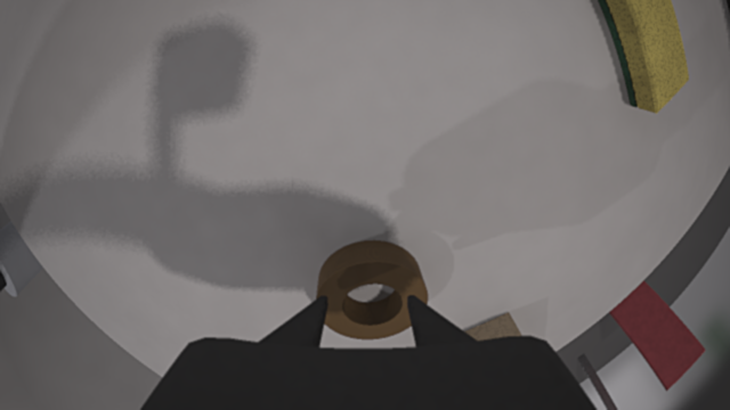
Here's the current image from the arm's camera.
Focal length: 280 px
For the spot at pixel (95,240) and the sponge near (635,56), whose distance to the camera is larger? The farther one is the spot at pixel (95,240).
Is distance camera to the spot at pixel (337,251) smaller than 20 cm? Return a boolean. true
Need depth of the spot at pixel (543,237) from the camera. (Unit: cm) It's about 15.3 cm away.
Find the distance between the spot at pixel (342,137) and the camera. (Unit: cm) About 12.1 cm from the camera.
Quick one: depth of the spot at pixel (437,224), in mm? About 144 mm from the camera.
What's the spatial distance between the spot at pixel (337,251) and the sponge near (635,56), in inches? Estimated: 8.1 in.
